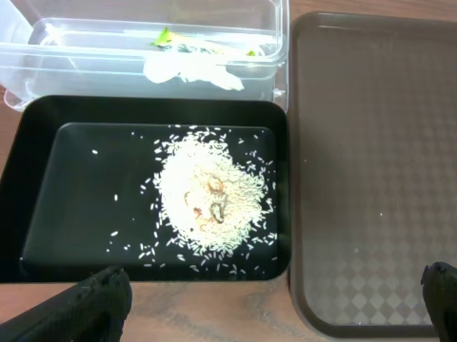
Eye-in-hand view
<question>Should the TCP slide left or right to align with the shallow black tray @ [57, 214]? Answer in JSON.</question>
<answer>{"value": "left"}</answer>
